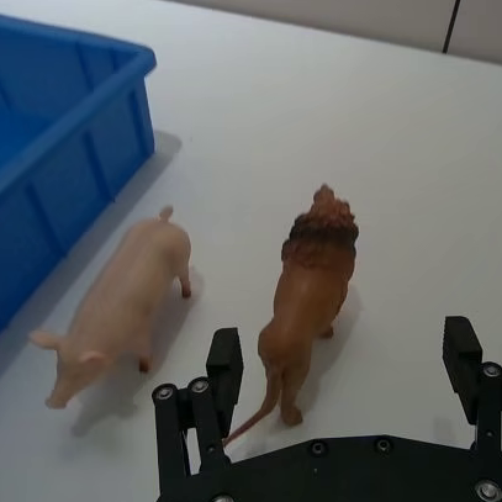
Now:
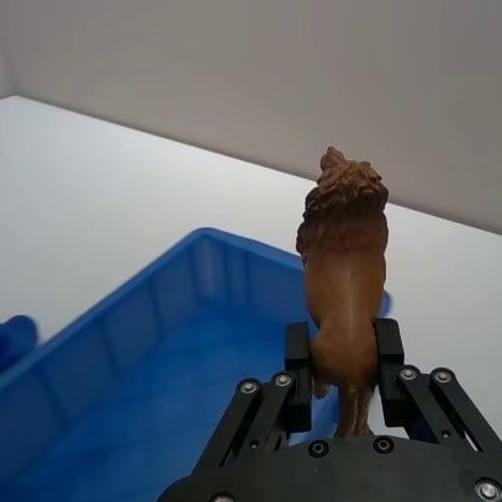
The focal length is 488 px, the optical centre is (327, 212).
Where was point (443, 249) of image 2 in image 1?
[253, 46]
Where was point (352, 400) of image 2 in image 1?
moved
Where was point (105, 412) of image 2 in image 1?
out of view
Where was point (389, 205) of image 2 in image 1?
[197, 10]
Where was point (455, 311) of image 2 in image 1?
[260, 97]
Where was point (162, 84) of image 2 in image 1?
out of view
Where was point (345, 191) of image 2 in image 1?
moved
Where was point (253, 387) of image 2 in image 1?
on the gripper
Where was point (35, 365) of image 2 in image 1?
out of view
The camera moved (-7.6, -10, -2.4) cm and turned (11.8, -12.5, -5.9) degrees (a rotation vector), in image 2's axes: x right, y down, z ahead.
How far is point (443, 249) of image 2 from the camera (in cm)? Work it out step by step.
In image 1: (253, 46)
Lens distortion: small
With the camera's turn undone = (253, 46) rotated by (-11.8, 12.5, 5.9) degrees = (373, 152)
Shift in y = 152 - 249 = -97 px
Pixels from centre = 152 - 212 = -60 px
Depth = (focal length · move down - pixels from centre · move ahead) / shift = (488 · (-10) - (-60) · (-2.4)) / (-97) = (-4880 - 144) / (-97) = -5024 / (-97) = 51.8 cm
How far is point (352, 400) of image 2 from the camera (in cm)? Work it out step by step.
In image 1: it moved, so can't triangulate
Depth ≈ 15.7 cm
